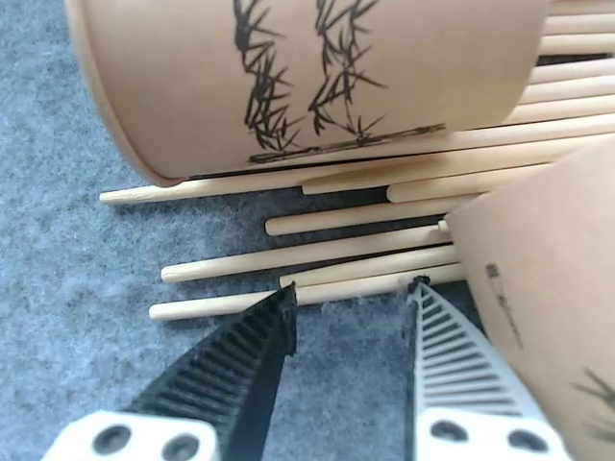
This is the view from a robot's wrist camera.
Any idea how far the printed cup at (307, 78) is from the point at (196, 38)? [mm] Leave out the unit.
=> 22
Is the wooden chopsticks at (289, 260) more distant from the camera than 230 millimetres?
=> No
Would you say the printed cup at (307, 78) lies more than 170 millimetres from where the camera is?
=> No
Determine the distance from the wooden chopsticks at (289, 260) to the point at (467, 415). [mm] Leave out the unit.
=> 77
